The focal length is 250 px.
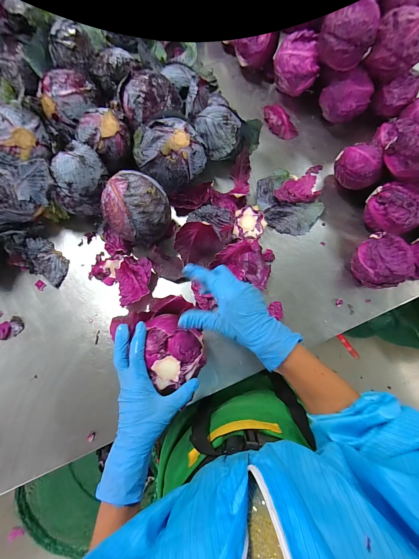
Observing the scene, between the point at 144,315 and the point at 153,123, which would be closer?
the point at 144,315

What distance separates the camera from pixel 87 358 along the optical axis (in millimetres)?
473

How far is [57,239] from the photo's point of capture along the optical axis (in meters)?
0.543

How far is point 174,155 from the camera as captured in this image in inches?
18.43

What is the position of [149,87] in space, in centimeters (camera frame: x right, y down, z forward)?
(-11.6, -37.3, 48.7)

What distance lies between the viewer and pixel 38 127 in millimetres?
490

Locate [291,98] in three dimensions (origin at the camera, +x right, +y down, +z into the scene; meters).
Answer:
(0.215, -0.473, 0.655)

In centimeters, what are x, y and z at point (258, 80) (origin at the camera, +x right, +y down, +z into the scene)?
(13.1, -53.0, 66.7)

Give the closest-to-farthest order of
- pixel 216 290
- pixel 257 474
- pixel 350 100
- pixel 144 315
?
pixel 257 474, pixel 216 290, pixel 144 315, pixel 350 100

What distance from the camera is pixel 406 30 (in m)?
0.463

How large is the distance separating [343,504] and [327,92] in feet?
2.329

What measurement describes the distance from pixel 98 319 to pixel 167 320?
0.606 ft

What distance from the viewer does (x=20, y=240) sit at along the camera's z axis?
0.523 meters

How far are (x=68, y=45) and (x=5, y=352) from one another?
0.656 meters

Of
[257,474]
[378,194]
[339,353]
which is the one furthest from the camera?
[339,353]

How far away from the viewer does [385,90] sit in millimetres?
550

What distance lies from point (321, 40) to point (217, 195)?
0.367 metres

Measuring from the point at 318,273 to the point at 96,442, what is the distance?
525 millimetres

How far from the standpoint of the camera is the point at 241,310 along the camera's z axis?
0.333 metres

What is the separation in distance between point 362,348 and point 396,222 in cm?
98.6

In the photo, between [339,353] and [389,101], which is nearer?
[389,101]

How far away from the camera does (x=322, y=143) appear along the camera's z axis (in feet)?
1.970

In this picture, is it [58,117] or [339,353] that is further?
[339,353]
